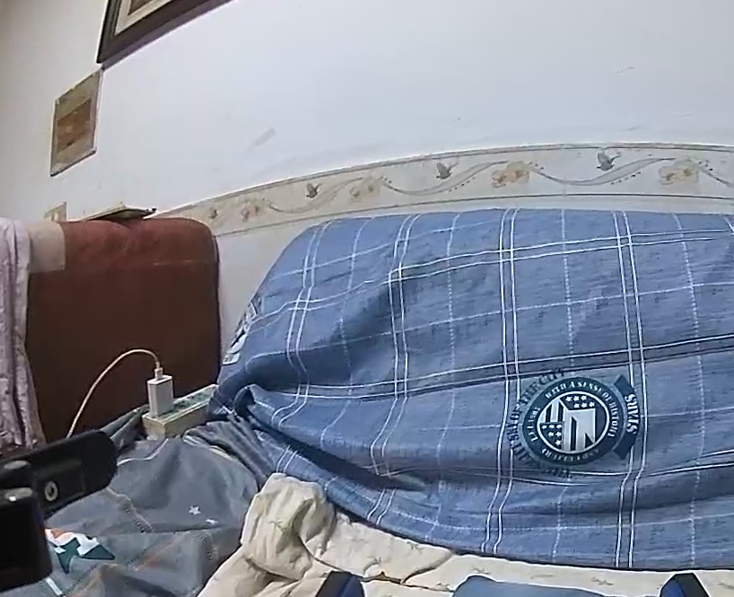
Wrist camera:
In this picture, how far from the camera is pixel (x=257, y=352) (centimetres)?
Around 82.5 cm.
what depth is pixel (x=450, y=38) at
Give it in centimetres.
Around 103.6 cm.
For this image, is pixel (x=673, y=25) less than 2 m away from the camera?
Yep.
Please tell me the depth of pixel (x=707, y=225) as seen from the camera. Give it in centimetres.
Around 63.2 cm.
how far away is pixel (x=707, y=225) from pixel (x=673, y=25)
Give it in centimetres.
Around 47.8 cm.
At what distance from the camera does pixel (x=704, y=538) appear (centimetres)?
Around 47.2 cm.
